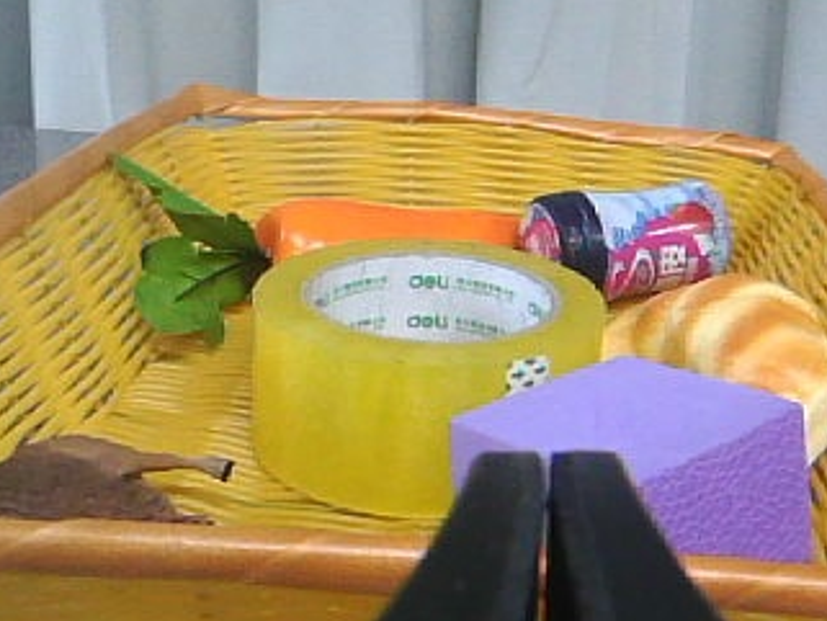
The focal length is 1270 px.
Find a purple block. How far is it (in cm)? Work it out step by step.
Position in the image: (712, 452)
Endpoints: (479, 409), (809, 494)
Span in pixels = √((809 − 479)² + (494 − 409)²) = 341 px
Real span ≈ 7.6 cm
Depth = focal length × real span ÷ span in pixels = 1270 × 7.6 ÷ 341 = 28.3 cm
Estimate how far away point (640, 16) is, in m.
0.712
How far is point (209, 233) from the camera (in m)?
0.459
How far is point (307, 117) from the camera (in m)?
0.567
